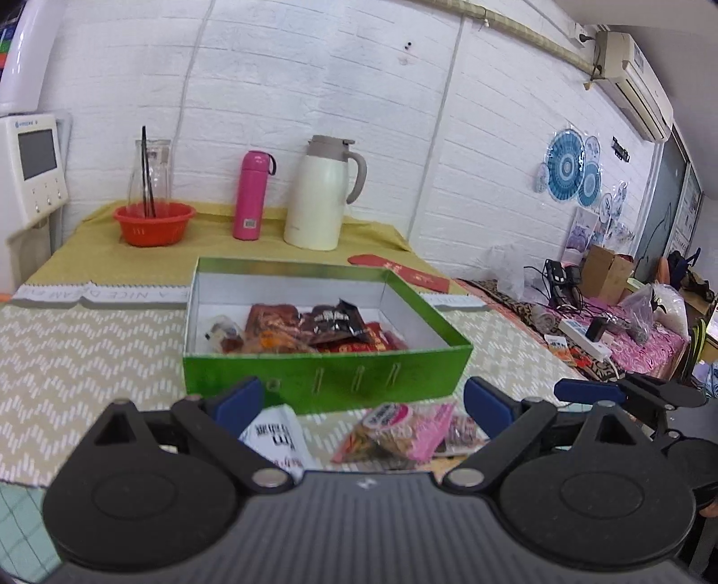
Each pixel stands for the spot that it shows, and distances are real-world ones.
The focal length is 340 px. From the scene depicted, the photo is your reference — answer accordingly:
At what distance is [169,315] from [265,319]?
0.422ft

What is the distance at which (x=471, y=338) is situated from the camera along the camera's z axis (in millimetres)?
515

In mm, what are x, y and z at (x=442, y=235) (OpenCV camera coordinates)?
(230, -202, 1036)

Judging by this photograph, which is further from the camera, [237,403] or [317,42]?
[317,42]

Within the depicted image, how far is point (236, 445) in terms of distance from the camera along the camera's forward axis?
0.068m

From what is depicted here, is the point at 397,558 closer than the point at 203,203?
Yes

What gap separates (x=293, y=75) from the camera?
64.6 centimetres

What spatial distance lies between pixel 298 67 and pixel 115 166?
488 millimetres

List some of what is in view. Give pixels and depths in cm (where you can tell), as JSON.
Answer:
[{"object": "cream jug", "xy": [325, 193], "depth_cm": 70.4}, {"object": "patterned tablecloth", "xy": [80, 359]}, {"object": "pink bottle", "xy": [252, 195], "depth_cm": 67.5}, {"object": "orange bowl", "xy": [154, 223], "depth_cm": 51.0}, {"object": "green box", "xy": [323, 375], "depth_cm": 27.4}, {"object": "glass jar", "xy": [154, 173]}]

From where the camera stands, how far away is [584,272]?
139.2 centimetres

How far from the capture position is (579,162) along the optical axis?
1164 millimetres

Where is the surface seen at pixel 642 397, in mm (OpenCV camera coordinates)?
(181, 66, 160)

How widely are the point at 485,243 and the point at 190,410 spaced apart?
1.165 m

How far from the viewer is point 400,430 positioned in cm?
24.0

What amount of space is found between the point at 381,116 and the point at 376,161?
12.6 centimetres

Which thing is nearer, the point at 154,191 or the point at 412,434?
the point at 412,434

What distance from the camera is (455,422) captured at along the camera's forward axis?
0.898 feet

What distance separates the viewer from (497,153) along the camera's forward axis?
0.979 meters
